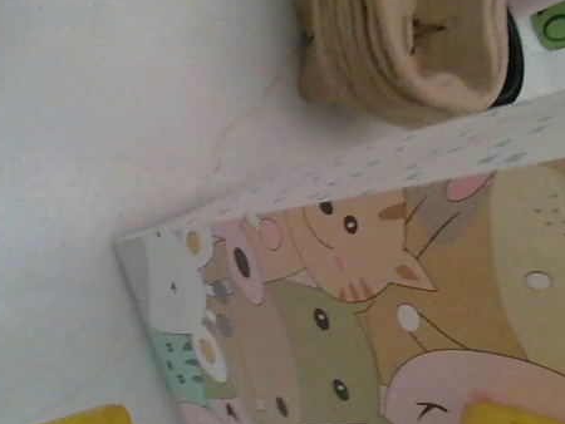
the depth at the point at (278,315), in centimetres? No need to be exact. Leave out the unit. 13
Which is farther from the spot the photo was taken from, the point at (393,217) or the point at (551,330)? point at (393,217)
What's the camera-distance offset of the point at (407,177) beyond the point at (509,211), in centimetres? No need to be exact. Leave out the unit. 2
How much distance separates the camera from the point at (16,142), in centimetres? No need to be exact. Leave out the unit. 19
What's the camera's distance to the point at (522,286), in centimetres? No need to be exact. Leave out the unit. 8
